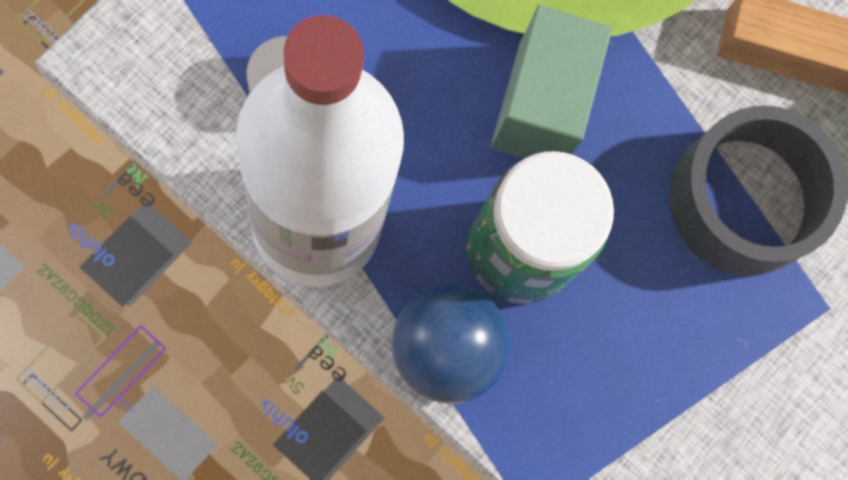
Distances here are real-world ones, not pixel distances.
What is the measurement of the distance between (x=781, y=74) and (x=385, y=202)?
315 mm

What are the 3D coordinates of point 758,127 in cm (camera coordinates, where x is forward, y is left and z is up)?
(79.7, -19.9, 6.7)

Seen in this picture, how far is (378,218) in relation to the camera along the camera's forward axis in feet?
2.207

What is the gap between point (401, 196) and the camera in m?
0.801

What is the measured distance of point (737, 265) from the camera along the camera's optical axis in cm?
78.7

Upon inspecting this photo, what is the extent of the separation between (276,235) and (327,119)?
0.487 feet

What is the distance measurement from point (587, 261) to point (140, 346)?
2.543ft

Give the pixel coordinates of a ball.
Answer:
(450, 344)

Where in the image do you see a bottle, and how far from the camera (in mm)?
(318, 156), 567 mm

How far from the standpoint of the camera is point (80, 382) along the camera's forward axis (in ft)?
4.467

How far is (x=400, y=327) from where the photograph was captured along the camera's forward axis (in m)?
0.738

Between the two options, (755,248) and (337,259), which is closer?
(337,259)

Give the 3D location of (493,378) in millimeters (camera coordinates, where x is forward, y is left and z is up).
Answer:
(736, -38, -76)

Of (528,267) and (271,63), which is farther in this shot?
(271,63)

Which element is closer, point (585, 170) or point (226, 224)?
point (585, 170)

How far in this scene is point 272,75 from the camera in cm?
60.7

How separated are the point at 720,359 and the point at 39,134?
0.861 meters

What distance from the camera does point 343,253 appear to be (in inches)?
27.48

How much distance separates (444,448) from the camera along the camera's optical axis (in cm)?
138.0
